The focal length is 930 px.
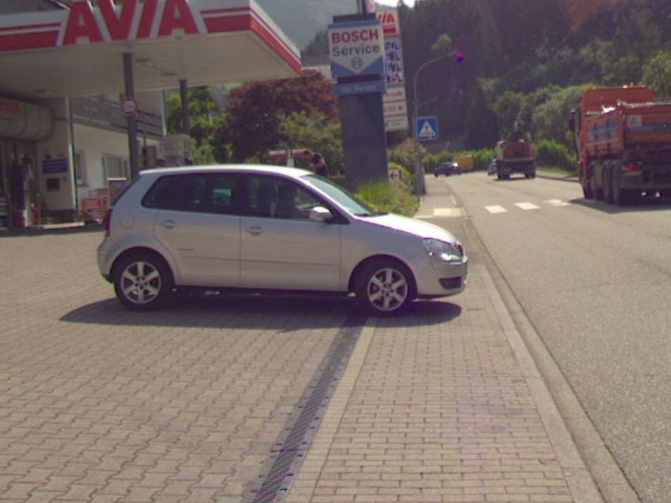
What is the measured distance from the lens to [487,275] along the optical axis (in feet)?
42.3

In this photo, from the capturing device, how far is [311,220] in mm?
9268

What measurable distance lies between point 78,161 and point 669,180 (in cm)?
2093

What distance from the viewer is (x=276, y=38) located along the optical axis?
2456 cm

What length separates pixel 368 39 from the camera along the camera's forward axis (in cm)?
1987

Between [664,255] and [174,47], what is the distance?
13.3 metres

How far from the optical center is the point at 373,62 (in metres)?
19.9

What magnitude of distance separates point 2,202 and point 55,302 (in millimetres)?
17012

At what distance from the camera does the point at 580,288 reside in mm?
10937

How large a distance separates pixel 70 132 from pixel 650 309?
2428 centimetres

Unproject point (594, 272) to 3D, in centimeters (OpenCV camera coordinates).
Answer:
(346, 26, 1226)

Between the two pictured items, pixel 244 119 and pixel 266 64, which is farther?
pixel 244 119

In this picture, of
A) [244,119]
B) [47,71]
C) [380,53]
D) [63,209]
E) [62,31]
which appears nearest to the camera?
[380,53]

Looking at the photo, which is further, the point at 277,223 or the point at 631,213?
the point at 631,213

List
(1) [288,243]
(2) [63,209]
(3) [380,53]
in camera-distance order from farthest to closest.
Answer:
(2) [63,209] → (3) [380,53] → (1) [288,243]

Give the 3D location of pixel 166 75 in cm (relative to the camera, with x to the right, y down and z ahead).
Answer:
(-464, -478, 2609)

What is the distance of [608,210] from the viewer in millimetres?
24523

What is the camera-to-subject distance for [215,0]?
21.1 metres

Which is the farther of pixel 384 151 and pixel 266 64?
pixel 266 64

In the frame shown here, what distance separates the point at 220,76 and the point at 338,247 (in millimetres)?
18667

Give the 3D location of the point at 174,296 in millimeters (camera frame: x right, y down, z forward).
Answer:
(-1685, 444, 10167)

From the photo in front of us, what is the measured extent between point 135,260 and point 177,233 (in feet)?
1.63

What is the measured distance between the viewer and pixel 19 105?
98.1 ft
